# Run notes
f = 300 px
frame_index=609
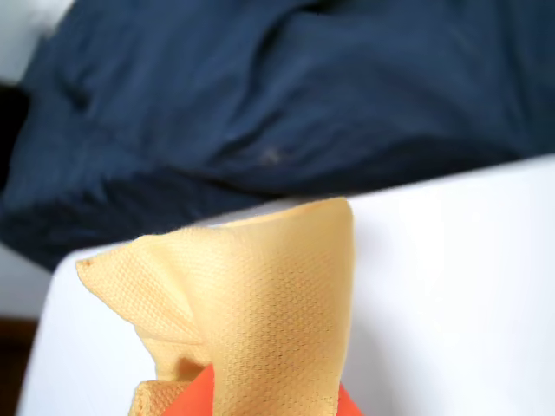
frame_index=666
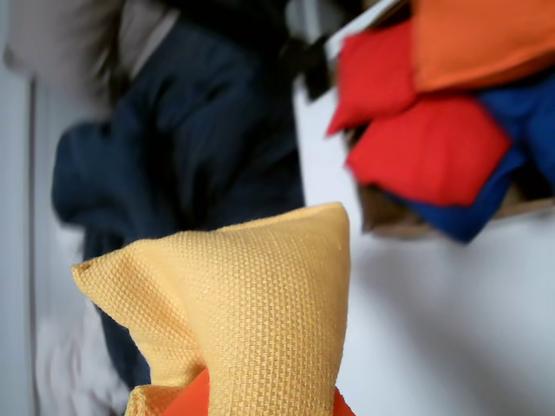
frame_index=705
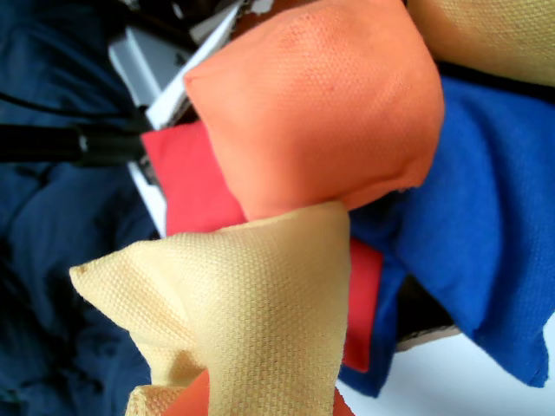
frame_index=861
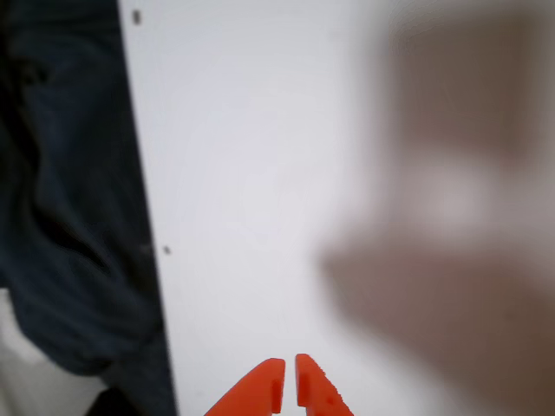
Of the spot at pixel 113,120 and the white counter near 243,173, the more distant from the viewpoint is the spot at pixel 113,120.
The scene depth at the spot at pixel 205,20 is 5.3 in.
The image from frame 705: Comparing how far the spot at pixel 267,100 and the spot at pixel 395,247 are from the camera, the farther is the spot at pixel 395,247.
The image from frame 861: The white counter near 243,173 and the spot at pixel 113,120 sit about 9.5 in from each other.
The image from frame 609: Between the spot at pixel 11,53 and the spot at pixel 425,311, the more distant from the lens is the spot at pixel 11,53.
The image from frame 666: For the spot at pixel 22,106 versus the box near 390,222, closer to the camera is the box near 390,222.
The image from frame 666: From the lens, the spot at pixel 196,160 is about 20.7 in away.
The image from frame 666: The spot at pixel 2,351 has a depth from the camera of 33.3 in.
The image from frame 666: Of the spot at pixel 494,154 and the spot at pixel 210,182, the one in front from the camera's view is the spot at pixel 494,154.
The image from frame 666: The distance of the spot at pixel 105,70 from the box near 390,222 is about 27.5 in.
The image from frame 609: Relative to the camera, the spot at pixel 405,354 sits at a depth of 7.7 in.
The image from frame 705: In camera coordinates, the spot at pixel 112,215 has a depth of 15.7 in.
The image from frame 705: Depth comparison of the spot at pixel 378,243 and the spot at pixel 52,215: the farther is the spot at pixel 52,215.
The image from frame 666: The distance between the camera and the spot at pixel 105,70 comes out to 25.7 in.
